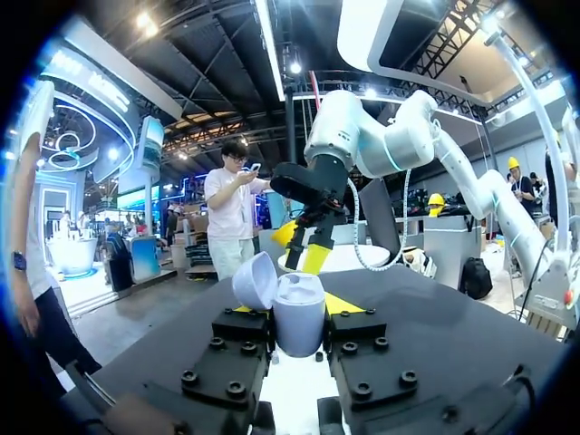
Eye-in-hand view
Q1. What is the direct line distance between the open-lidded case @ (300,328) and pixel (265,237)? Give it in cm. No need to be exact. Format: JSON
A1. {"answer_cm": 137}

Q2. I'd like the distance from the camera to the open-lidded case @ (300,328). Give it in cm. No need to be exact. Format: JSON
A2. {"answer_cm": 8}

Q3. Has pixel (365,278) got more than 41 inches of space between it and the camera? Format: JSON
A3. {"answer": false}

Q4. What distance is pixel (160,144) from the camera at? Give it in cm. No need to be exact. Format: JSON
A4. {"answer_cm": 268}

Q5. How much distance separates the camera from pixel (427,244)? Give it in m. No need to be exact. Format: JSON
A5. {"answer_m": 1.81}

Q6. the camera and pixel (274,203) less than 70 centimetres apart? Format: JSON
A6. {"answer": false}

